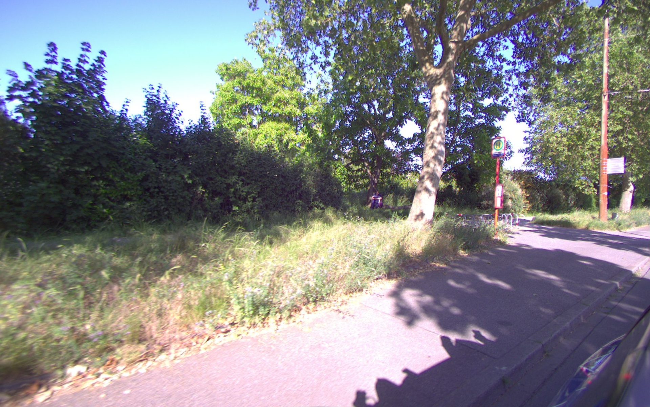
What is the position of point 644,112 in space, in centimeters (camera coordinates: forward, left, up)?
(2232, -2151, 558)

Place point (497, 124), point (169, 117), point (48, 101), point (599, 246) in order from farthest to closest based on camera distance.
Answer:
point (497, 124) > point (599, 246) > point (169, 117) > point (48, 101)

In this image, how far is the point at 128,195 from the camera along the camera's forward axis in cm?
877

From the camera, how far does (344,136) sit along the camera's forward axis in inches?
840

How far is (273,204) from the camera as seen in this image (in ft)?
37.5

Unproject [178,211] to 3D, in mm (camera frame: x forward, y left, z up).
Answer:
(9491, 4021, -316)

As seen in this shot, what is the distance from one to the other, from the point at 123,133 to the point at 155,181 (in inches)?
64.3

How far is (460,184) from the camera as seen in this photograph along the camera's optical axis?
27.7 meters

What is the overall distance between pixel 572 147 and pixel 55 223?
2795cm

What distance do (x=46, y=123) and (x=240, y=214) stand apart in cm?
518

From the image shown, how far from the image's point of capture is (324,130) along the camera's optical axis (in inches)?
743

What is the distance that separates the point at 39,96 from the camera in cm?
781

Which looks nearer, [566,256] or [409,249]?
[409,249]

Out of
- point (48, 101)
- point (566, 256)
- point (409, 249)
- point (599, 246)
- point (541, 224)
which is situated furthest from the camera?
point (541, 224)

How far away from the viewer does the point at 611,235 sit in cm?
1372

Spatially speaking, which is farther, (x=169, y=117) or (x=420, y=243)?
(x=169, y=117)

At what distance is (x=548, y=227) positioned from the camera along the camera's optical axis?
1594 cm

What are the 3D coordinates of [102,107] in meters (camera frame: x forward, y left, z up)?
(8.86, 5.76, 2.35)

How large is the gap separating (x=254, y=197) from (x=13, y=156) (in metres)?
6.21

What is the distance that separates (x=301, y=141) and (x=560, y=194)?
24.9 metres

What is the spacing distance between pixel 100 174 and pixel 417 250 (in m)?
7.88

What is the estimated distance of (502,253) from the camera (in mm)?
8173

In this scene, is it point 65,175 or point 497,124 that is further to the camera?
point 497,124
